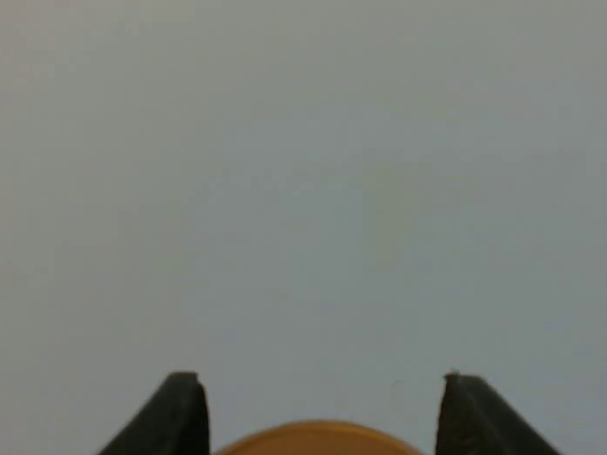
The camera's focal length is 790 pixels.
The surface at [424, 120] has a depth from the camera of 364mm.
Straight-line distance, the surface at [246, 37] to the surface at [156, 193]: 84mm.
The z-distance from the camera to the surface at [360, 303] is 385mm.
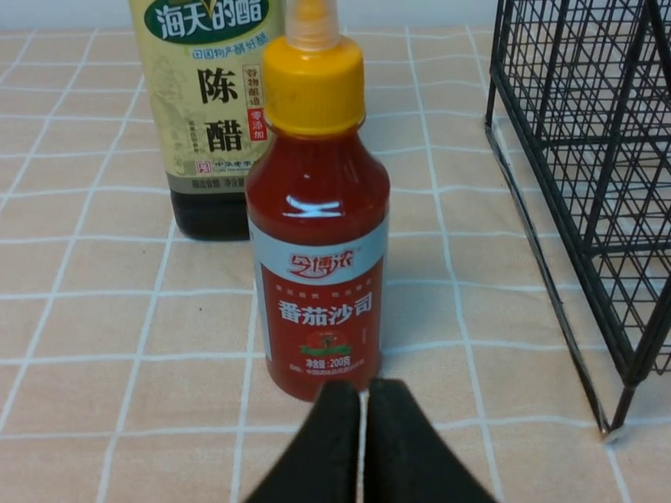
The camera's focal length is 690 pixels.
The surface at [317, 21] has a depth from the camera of 188mm.
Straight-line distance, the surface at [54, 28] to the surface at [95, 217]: 260mm.
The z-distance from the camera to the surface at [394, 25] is 562mm.
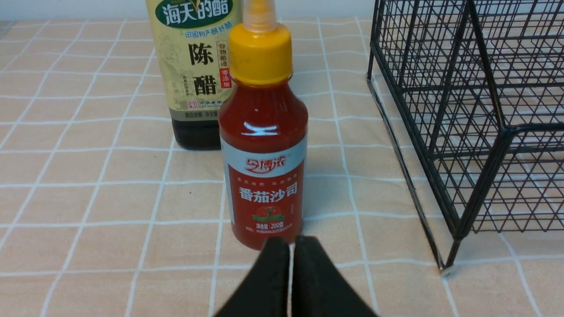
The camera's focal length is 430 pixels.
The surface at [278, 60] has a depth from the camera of 192mm.
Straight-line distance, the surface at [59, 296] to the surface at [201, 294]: 83mm.
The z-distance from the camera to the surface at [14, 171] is 332mm.
